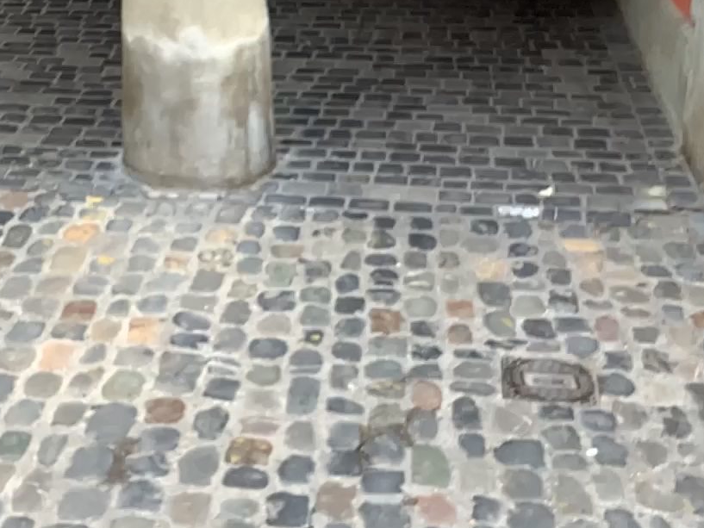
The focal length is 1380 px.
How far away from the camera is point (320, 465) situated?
2741 millimetres

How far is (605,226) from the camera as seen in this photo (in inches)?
150

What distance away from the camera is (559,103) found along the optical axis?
182 inches

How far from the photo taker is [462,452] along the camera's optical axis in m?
2.82

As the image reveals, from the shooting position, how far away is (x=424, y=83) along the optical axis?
4.75m

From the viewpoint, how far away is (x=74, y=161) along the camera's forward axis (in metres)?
4.10

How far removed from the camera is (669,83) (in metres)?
4.46

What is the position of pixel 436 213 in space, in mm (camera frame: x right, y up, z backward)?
(233, 140, -3863)

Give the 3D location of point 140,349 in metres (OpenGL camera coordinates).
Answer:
(-0.48, -0.19, -3.12)

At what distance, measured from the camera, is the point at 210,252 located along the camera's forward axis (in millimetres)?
3594

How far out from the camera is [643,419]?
2.95 metres
